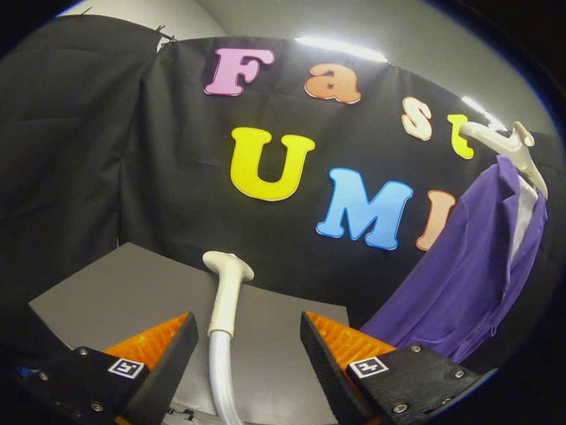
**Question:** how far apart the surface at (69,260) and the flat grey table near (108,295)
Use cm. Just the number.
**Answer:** 61.5

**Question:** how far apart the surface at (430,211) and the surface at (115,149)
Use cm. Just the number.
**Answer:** 136.6

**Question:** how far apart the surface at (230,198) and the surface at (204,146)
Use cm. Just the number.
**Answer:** 26.4

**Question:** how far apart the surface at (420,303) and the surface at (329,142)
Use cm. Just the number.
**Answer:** 72.2

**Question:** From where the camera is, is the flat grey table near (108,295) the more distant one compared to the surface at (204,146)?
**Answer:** no

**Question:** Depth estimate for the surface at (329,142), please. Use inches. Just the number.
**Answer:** 32.5

